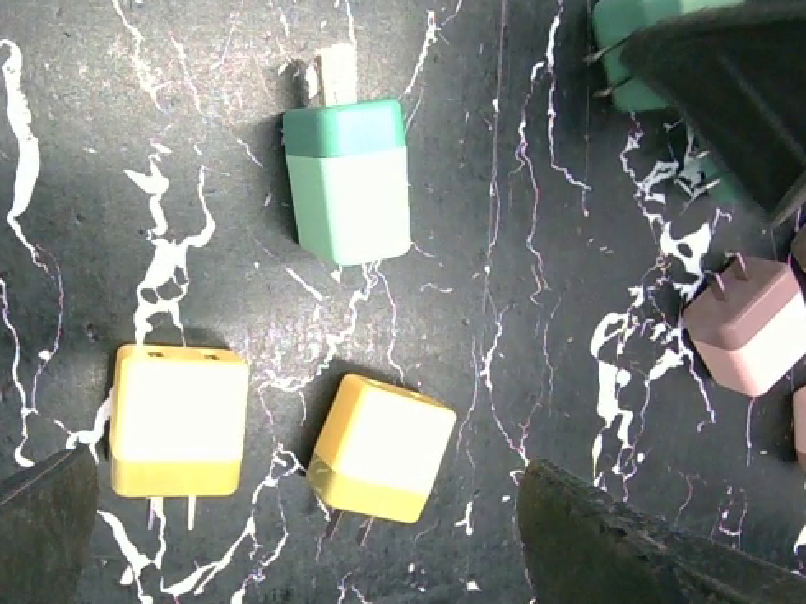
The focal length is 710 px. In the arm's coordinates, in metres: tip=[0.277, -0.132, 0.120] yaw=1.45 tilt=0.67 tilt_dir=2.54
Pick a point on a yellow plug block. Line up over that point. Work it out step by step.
Yellow plug block: at (178, 430)
Where the gripper would land: (215, 361)
Gap right in the image ≈ -0.014 m
Gap up in the image ≈ -0.021 m
Image right, in the arm's axes = (cos(yaw), sin(yaw)) = (cos(1.45), sin(1.45)) = (0.121, 0.993)
Image up, in the arm's axes = (-sin(yaw), cos(yaw)) = (-0.993, 0.121)
Move = gap right × image right + gap up × image up = -0.014 × (0.121, 0.993) + (-0.021) × (-0.993, 0.121) = (0.019, -0.016) m
Target = tip + move = (0.277, -0.132) + (0.019, -0.016) = (0.296, -0.148) m
Length of the move = √(0.019² + (-0.016)²) = 0.025 m
Already lined up (within 0.02 m)? 0.025 ≥ 0.02, so no
